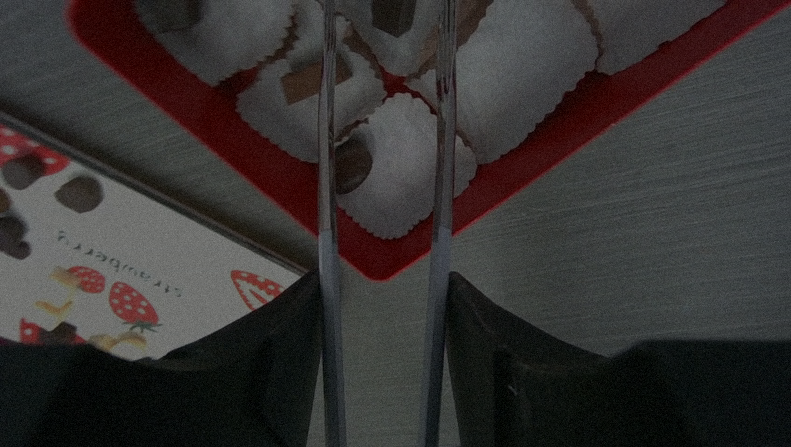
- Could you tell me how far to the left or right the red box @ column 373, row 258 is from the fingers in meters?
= left by 0.007
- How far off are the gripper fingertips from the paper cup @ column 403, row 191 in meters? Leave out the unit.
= 0.127
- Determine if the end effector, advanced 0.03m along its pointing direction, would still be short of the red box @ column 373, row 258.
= Yes
